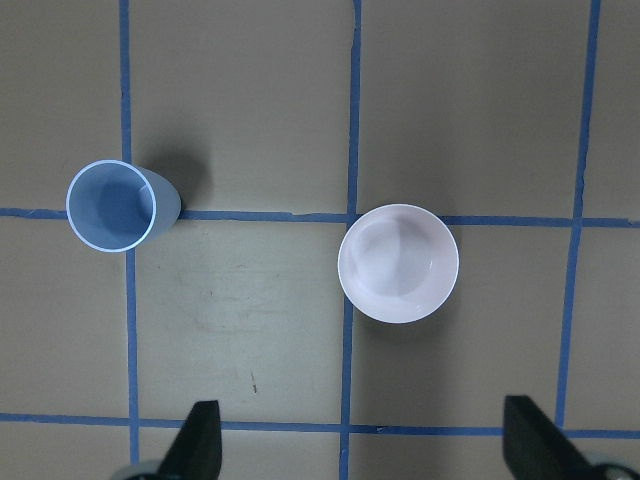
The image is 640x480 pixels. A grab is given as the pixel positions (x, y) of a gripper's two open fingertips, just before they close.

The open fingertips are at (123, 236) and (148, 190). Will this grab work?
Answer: No

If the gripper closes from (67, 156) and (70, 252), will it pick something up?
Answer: No

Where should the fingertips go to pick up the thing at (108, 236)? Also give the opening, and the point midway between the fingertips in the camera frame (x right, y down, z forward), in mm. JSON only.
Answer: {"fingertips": [[117, 155], [133, 252]], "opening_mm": 90, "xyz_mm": [-188, -32, 433]}

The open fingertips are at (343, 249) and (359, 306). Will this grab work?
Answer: No

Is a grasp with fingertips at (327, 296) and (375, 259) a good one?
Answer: Yes

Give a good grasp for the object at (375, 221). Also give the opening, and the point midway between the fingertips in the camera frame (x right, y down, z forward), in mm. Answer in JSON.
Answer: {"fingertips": [[411, 272], [470, 265]], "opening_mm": 62, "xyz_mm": [118, 32, 490]}

